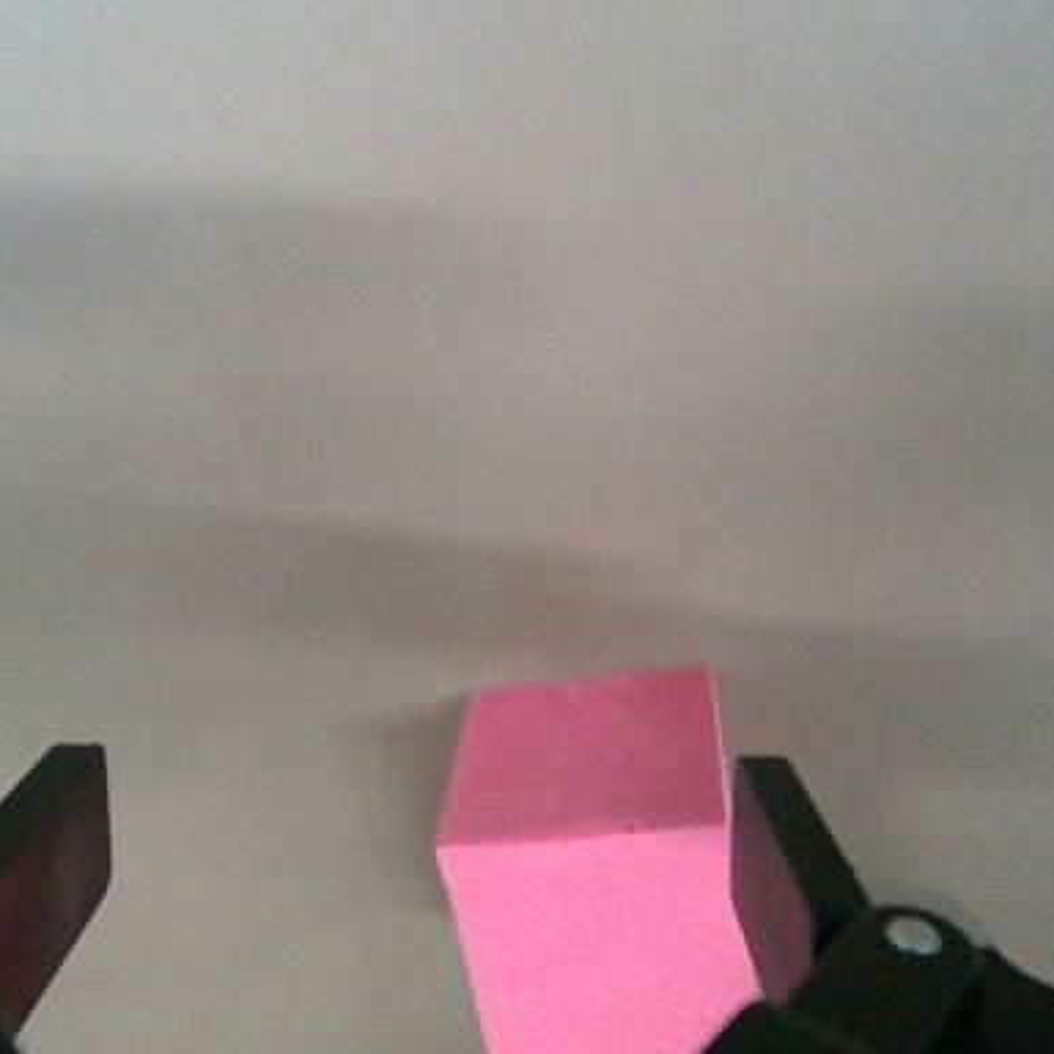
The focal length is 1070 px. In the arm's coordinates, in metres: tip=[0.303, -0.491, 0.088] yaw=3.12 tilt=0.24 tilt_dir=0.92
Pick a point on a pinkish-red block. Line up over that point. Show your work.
Pinkish-red block: pixel (588, 863)
Where the gripper would land: (504, 549)
Error right in the picture ≈ 0.024 m
Error up in the picture ≈ -0.039 m
Picture right, in the arm's axes = (cos(yaw), sin(yaw)) = (cos(3.12), sin(3.12)) = (-1.000, 0.022)
Picture up, in the arm's axes = (-sin(yaw), cos(yaw)) = (-0.022, -1.000)
Move = error right × picture right + error up × picture up = 0.024 × (-1.000, 0.022) + (-0.039) × (-0.022, -1.000) = (-0.023, 0.040) m
Goal = tip + move = (0.303, -0.491) + (-0.023, 0.040) = (0.280, -0.451) m
Length of the move = √((-0.023)² + 0.040²) = 0.046 m
Lined up to begin with (within 0.02 m)? 0.046 ≥ 0.02, so no
